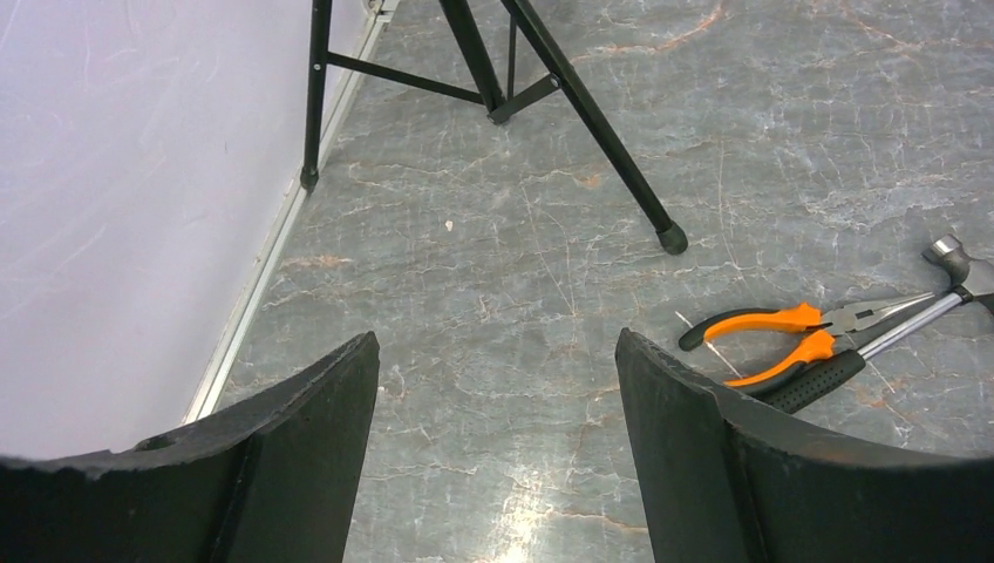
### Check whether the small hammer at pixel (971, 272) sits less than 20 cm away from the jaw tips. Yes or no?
No.

